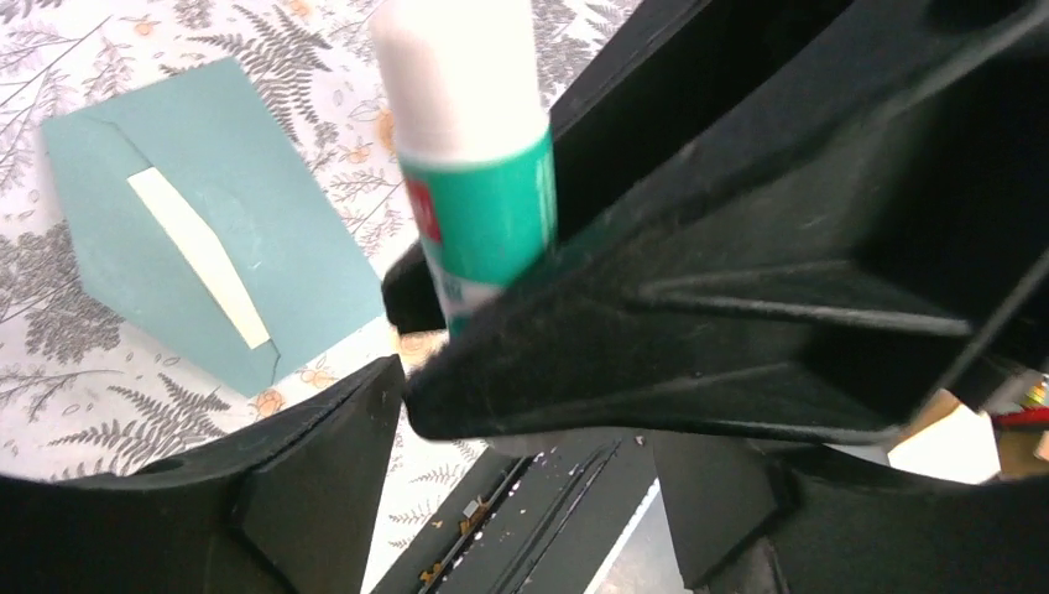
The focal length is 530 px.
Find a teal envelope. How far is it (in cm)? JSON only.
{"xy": [191, 126], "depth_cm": 37.4}
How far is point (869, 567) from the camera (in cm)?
5.5
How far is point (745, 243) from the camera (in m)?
0.07
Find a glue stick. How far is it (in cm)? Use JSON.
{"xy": [453, 43], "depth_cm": 5.1}
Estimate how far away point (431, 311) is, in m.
0.09
